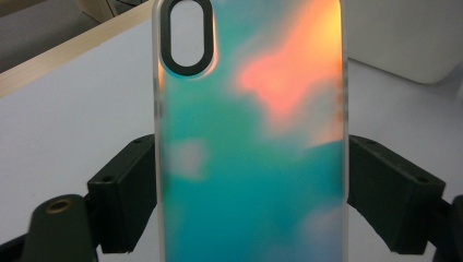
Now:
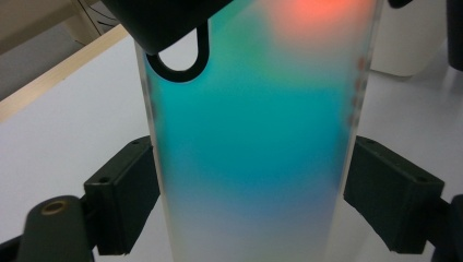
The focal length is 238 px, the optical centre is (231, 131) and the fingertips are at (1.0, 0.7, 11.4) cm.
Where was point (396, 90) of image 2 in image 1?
[414, 96]
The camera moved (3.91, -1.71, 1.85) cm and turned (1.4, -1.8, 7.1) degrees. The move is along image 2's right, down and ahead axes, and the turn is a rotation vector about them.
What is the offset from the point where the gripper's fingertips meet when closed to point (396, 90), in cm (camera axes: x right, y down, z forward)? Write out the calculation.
In image 1: (414, 96)
Lens distortion: small
With the camera's turn undone = (414, 96) rotated by (-1.4, 1.8, -7.1) degrees = (420, 78)
Shift in x = 420 - 396 = 24 px
Pixels from centre = 420 - 231 = 189 px
Depth = (focal length * move right - pixels from centre * move ahead) / shift = (238 * 3.91 - 189 * 1.85) / 24 = (930.58 - 349.65) / 24 = 580.93 / 24 = 24.2 cm
Right of the camera: about 17.0 cm
Down from the camera: about -4.2 cm
Offset = (right, down, depth) - fingertips = (17.0, -4.2, 24.2) - (1.0, 0.7, 11.4) = (16.0, -4.9, 12.8) cm
If I closed now, would that point be between the fingertips? no
